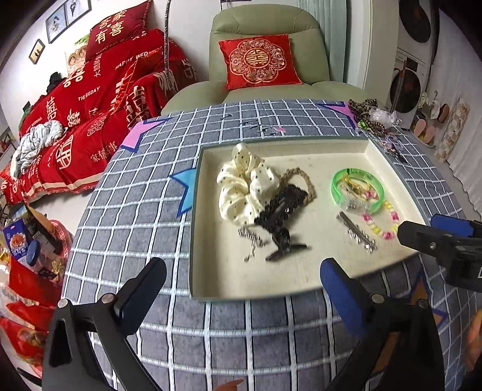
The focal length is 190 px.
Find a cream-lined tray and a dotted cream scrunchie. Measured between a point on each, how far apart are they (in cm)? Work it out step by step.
Cream-lined tray: pixel (220, 275), depth ≈ 18.0 cm
Dotted cream scrunchie: pixel (250, 183), depth ≈ 22.0 cm
Difference in the image plane ≈ 10.2 cm
Depth difference = 22.0 - 18.0 = 4.0 cm
Distance = sqrt(difference in the image plane^2 + depth difference^2) = sqrt(10.2^2 + 4.0^2) = 11.0 cm
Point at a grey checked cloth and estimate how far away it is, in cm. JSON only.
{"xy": [293, 342], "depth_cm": 13.2}
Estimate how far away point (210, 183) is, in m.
0.25
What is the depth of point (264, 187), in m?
0.20
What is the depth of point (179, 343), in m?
0.14
